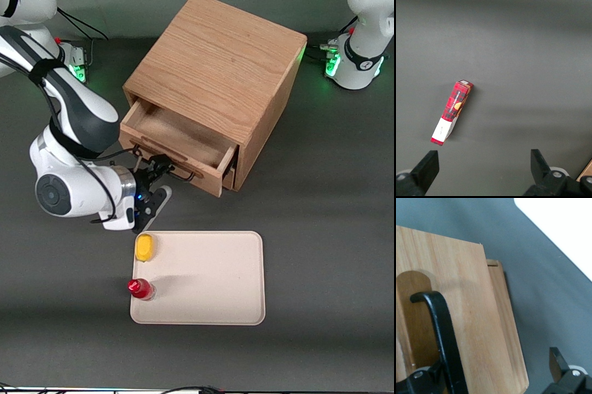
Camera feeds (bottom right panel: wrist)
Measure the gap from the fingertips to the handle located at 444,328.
6.4 centimeters
